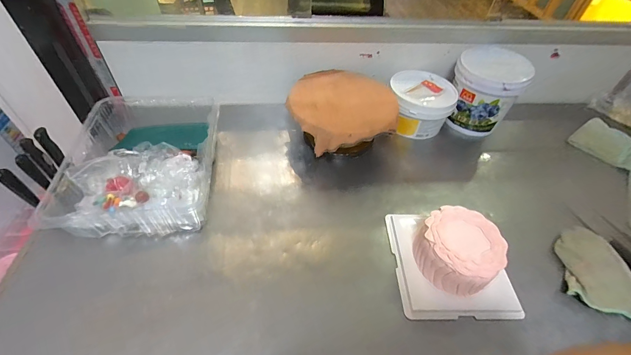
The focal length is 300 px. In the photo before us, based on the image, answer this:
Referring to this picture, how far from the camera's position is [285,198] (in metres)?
0.73

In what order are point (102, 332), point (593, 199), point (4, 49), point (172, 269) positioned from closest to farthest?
1. point (102, 332)
2. point (172, 269)
3. point (4, 49)
4. point (593, 199)

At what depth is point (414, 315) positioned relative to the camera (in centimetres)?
56.8

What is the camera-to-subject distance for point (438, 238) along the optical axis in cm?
57.4

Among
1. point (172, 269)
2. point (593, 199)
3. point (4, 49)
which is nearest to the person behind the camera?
point (172, 269)

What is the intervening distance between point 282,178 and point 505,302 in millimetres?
549

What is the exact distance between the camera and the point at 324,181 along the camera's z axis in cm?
79.2

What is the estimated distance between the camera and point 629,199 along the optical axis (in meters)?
0.78

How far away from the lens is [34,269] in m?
0.60

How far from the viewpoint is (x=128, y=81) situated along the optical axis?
89.6cm

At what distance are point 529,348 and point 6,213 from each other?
4.406ft

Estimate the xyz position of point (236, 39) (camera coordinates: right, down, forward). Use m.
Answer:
(-0.225, -0.395, 0.865)

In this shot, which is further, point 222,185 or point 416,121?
point 416,121

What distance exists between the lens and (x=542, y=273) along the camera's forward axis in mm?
635

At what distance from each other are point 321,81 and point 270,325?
2.066ft

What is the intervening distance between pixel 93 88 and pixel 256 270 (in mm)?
734

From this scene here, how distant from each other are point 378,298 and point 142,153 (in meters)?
0.59

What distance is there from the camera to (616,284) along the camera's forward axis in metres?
0.61

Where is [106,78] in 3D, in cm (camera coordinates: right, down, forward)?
(-60.6, -28.5, 87.5)

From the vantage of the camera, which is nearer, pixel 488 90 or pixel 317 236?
pixel 317 236

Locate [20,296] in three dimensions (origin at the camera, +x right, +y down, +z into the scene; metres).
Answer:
(-0.545, 0.220, 0.560)

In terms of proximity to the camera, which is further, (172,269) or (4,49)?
(4,49)

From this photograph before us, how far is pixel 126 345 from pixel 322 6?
7.591 ft
